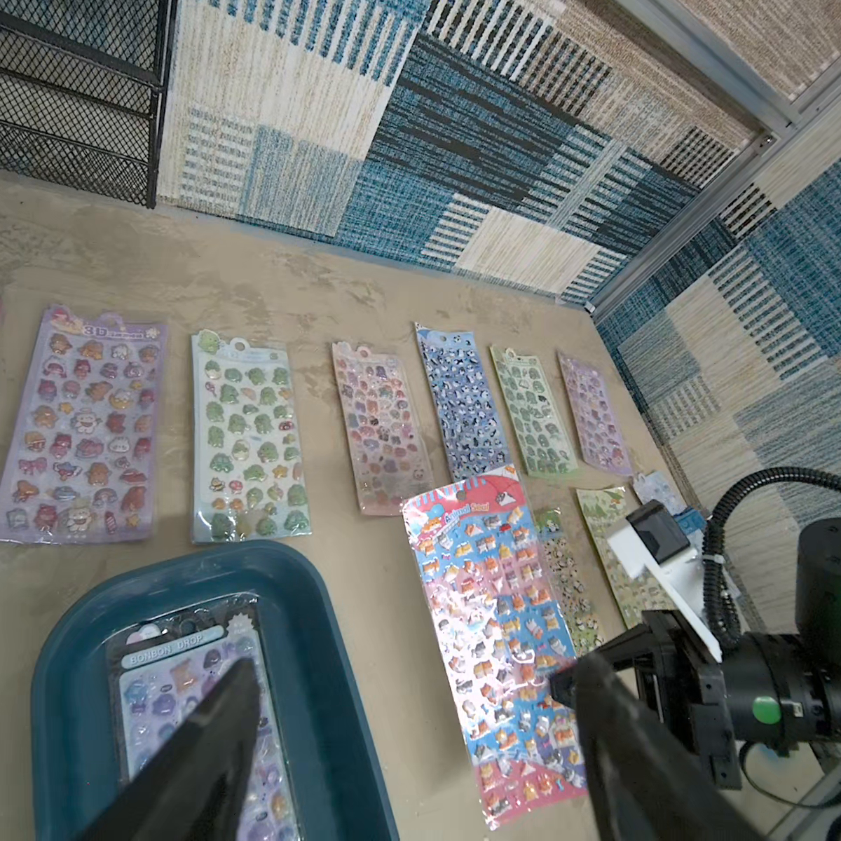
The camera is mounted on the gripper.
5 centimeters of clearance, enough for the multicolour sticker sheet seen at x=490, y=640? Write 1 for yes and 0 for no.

0

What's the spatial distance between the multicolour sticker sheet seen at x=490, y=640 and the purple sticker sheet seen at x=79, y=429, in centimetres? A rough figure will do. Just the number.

35

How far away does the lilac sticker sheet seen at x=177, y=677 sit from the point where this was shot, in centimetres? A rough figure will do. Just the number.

32

